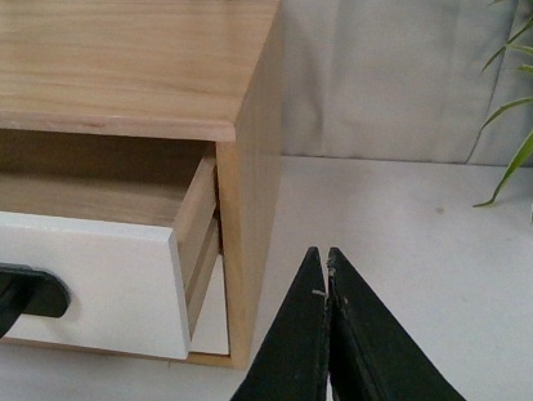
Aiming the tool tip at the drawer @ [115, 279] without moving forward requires 7.7 centimeters left and 9.7 centimeters down.
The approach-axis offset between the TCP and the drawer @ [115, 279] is 9.1 centimeters.
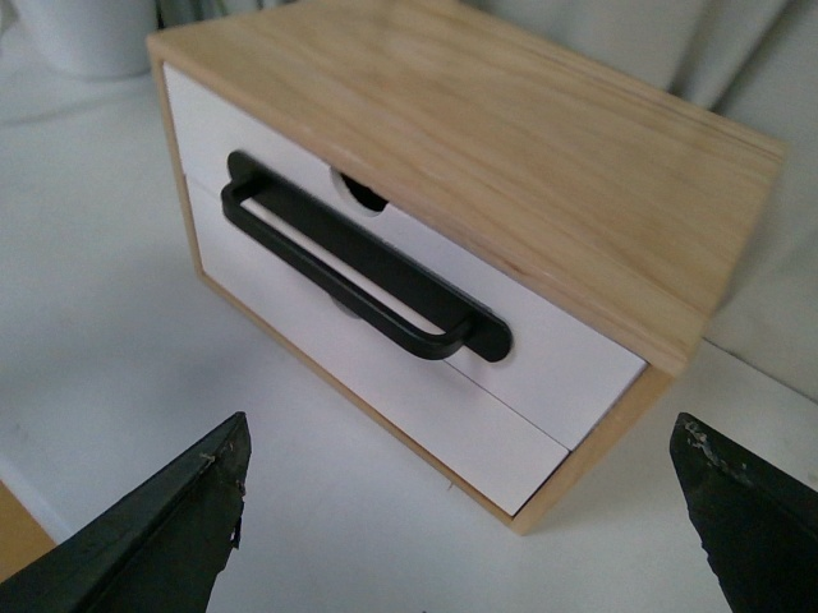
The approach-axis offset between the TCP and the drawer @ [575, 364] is 11.6 centimeters.
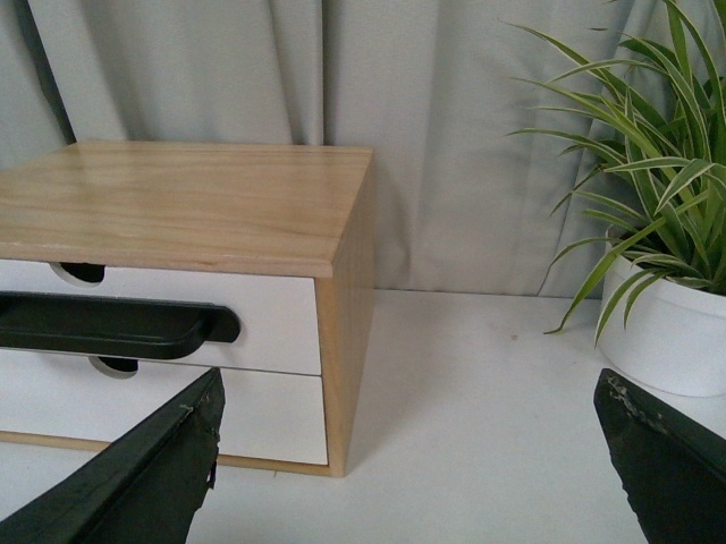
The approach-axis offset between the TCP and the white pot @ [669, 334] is 27.4 centimeters.
